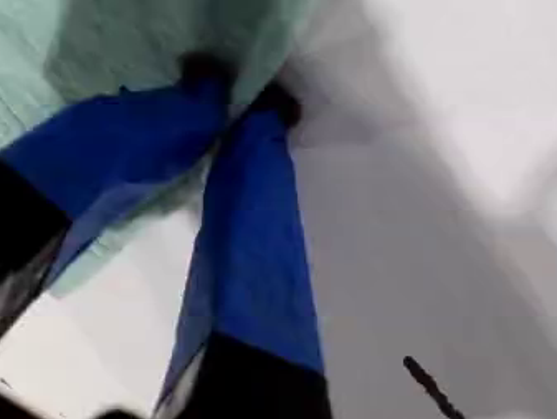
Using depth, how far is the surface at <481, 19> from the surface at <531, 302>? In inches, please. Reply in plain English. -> roughly 2in
